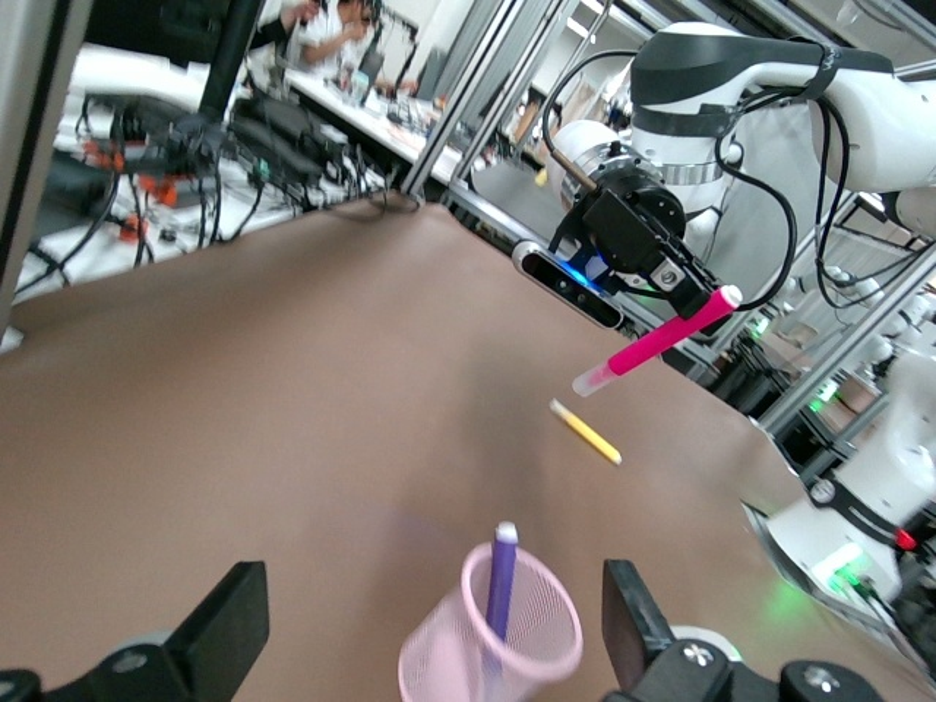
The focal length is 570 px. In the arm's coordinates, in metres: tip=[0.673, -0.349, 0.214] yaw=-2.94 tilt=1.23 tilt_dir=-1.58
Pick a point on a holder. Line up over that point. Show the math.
Holder: pixel (544, 644)
Spot straight below the gripper: below the picture
Gap right in the picture ≈ 0.135 m
Gap up in the picture ≈ 0.103 m
Picture right, in the arm's axes = (cos(yaw), sin(yaw)) = (cos(-2.94), sin(-2.94)) = (-0.980, -0.200)
Picture up, in the arm's axes = (-sin(yaw), cos(yaw)) = (0.200, -0.980)
Move = gap right · picture right + gap up · picture up = 0.135 · (-0.980, -0.200) + 0.103 · (0.200, -0.980) = (-0.112, -0.128) m
Goal = tip + move = (0.673, -0.349) + (-0.112, -0.128) = (0.561, -0.477) m
Length of the move = √((-0.112)² + (-0.128)²) = 0.170 m
Already lined up (within 0.02 m)? 0.170 ≥ 0.02, so no
